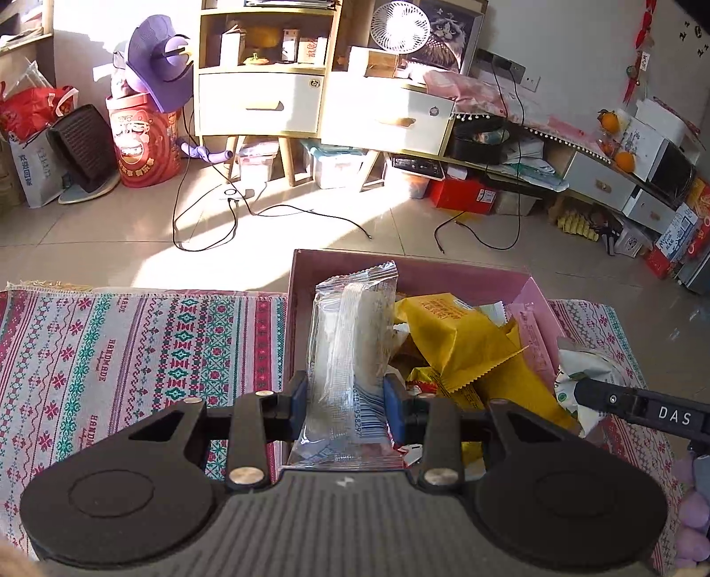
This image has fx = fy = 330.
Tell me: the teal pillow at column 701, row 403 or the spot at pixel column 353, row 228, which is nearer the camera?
Can't see any teal pillow.
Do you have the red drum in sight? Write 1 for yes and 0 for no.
1
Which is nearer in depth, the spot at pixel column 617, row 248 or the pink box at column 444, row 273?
The pink box at column 444, row 273.
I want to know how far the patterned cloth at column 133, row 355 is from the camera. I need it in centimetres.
Approx. 23.2 centimeters.
